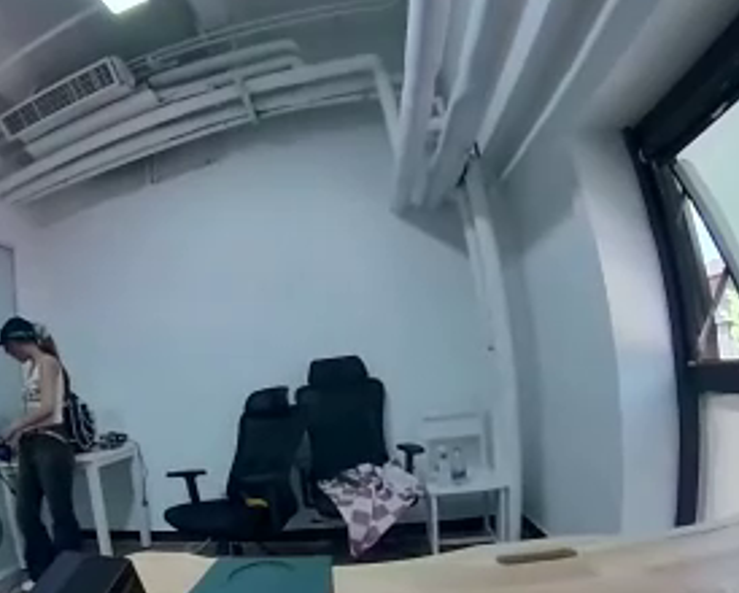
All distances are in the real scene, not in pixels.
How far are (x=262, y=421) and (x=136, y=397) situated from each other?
38.26 inches

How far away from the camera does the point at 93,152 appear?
7.873ft

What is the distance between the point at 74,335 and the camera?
2452 mm

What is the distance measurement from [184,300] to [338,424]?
130.5cm

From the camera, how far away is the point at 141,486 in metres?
2.24

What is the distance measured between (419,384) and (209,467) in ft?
4.71

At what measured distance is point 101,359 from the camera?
2423mm

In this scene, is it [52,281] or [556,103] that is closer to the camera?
[556,103]

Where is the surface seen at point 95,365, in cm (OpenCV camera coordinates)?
(-189.9, 41.7, 241.1)

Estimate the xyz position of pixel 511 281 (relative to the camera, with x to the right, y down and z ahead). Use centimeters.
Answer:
(76.8, -9.3, 235.0)

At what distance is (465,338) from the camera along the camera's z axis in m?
2.55

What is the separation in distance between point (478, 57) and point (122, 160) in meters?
2.29

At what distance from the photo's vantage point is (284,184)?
2.75 metres

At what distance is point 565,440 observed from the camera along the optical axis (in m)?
1.88

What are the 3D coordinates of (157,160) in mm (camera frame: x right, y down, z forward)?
(-1496, -1097, 2816)

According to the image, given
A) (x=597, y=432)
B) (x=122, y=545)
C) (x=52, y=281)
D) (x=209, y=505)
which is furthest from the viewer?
(x=52, y=281)

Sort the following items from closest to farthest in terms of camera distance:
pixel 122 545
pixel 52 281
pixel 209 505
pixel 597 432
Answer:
pixel 597 432, pixel 209 505, pixel 122 545, pixel 52 281

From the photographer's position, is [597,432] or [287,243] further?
[287,243]

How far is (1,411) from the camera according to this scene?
1.94 m

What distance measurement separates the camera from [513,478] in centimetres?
197.3

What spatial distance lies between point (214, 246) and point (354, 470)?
1.70 meters

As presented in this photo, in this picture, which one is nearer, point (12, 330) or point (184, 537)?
point (12, 330)

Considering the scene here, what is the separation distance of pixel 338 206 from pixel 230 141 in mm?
934
